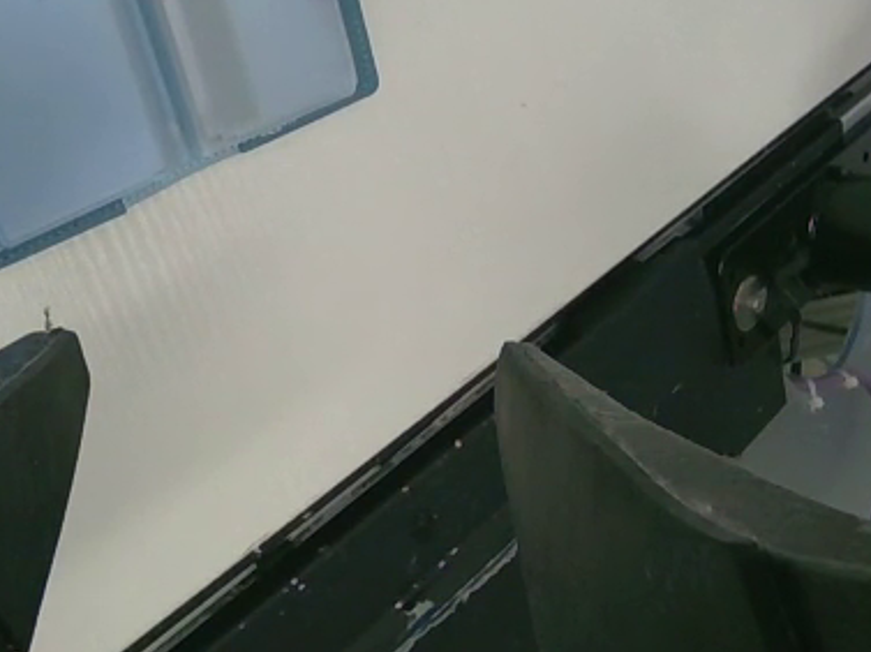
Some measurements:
Is the card holder at (107, 1) on the gripper's line, within 3 centimeters?
A. No
B. Yes

A

How far is the card holder at (107, 1) from me, looking through this camera?
A. 24.6 centimeters
B. 11.5 centimeters
C. 5.4 centimeters
D. 52.6 centimeters

A

